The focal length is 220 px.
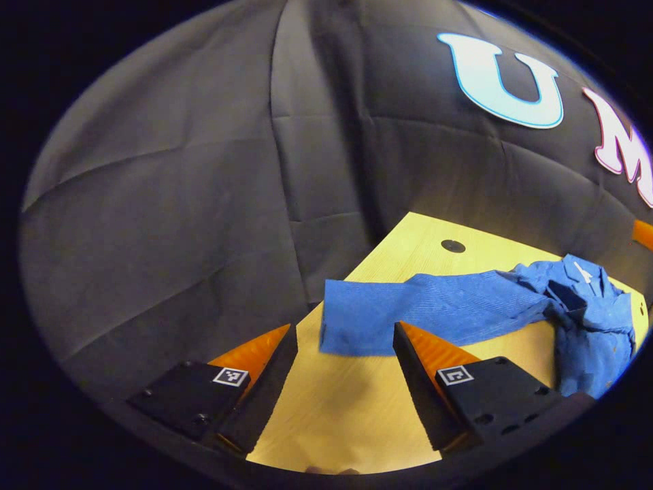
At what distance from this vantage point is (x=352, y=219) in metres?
0.703

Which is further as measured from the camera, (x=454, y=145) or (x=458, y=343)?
(x=454, y=145)

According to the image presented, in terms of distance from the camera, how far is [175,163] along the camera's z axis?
0.377 meters

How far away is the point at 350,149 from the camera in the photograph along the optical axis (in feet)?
1.822

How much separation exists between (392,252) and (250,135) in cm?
48.5

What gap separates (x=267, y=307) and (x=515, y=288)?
2.292 ft

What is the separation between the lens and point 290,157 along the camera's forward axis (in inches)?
22.36

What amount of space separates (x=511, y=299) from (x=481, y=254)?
0.162m

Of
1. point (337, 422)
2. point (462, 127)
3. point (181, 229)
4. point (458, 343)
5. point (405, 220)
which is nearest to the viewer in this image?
point (337, 422)

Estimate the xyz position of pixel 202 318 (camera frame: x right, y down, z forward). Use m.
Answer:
(-0.365, 0.230, 0.523)

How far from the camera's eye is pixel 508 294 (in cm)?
25.1

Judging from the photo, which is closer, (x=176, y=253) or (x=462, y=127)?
(x=462, y=127)

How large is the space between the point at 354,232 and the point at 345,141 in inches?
13.25

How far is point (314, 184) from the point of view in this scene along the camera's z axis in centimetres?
61.9

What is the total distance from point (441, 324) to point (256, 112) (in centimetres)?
66.6

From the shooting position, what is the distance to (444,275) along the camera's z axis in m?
0.331

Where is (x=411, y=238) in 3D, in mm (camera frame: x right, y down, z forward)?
(183, -19, 445)

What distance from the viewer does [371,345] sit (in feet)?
0.699

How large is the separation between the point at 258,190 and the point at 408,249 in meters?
0.425

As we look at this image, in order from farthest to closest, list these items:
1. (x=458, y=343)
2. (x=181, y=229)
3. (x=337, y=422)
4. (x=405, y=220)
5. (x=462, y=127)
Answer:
(x=405, y=220), (x=181, y=229), (x=462, y=127), (x=458, y=343), (x=337, y=422)

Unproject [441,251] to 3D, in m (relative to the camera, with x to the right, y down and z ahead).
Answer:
(0.230, 0.011, 0.397)

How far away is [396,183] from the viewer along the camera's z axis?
1.803ft

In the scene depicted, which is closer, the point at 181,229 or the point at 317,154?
the point at 181,229
